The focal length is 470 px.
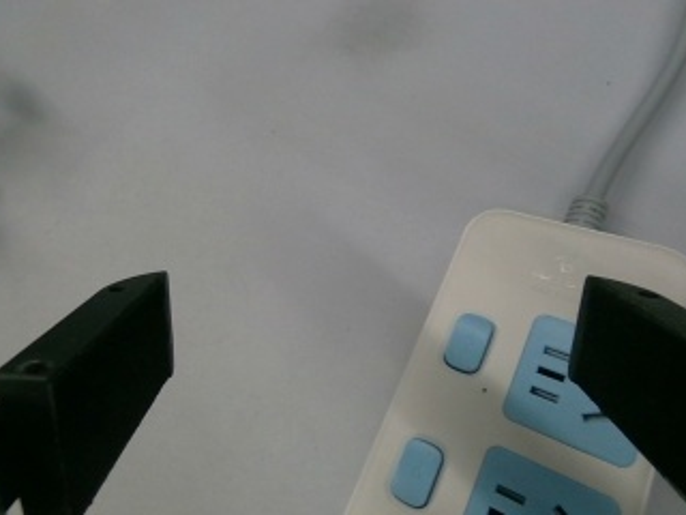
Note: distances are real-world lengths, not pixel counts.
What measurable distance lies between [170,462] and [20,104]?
31.4 centimetres

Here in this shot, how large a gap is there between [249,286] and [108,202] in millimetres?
119

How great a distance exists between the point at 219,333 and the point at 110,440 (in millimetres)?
141

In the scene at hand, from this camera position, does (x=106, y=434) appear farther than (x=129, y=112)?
No

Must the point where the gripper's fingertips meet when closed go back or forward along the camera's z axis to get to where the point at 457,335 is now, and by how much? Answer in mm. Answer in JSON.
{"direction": "forward", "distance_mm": 35}

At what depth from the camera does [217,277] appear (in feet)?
0.727

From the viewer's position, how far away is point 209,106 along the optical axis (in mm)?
276

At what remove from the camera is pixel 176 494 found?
0.184 metres

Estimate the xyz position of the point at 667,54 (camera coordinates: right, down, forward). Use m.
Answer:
(0.135, -0.084, 0.198)

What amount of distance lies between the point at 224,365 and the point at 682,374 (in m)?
0.168

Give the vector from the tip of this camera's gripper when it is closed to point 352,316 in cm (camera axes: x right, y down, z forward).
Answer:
(0.0, 1.8, 8.0)

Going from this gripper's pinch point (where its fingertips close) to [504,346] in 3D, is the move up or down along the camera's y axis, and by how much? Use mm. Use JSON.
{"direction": "down", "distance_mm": 20}

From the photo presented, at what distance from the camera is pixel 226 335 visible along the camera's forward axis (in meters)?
0.207

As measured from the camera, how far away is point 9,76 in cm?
37.3

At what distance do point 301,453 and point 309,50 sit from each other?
215 millimetres

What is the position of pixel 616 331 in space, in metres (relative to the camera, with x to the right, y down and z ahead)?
(0.049, 0.013, 0.086)

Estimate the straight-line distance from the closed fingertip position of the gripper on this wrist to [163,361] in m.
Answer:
0.048

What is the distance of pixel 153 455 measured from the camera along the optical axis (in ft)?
0.635

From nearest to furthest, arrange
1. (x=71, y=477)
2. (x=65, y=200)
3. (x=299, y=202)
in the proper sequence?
(x=71, y=477), (x=299, y=202), (x=65, y=200)

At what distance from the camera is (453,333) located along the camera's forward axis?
14.8 cm

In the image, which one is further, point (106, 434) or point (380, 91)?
point (380, 91)

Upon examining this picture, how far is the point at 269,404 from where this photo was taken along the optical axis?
0.616 ft

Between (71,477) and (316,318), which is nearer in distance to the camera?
(71,477)

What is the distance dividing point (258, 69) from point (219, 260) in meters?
0.125

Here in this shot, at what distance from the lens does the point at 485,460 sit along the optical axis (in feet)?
0.428

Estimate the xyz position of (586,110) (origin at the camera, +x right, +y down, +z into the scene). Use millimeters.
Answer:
(102, -62, 199)

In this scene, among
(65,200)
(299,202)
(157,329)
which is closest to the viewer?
(157,329)
